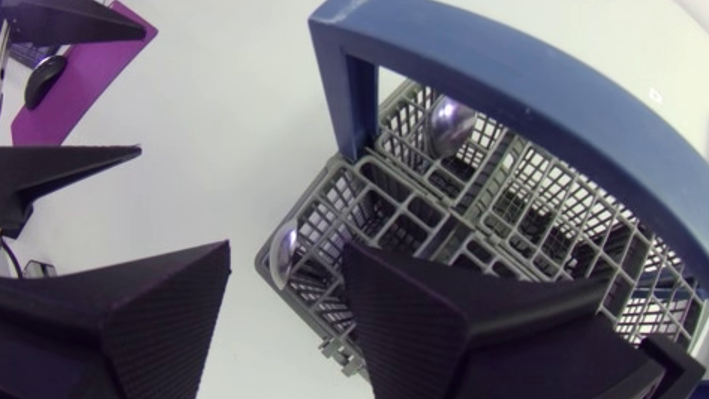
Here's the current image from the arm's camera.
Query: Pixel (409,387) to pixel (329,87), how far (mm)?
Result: 88
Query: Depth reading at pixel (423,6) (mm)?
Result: 60
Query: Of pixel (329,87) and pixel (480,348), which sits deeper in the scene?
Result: pixel (329,87)
